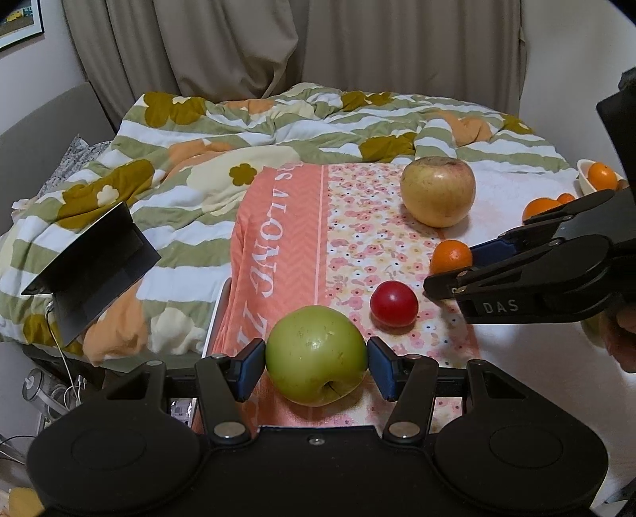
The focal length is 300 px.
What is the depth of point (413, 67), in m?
1.115
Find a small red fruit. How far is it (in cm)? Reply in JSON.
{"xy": [393, 303], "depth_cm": 19.0}
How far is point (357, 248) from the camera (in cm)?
25.6
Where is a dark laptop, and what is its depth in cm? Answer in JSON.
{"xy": [92, 271], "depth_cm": 54.0}
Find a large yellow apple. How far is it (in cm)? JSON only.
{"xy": [437, 190], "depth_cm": 22.8}
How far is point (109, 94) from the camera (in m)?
1.009
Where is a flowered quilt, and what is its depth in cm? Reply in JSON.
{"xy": [238, 131], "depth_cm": 83.9}
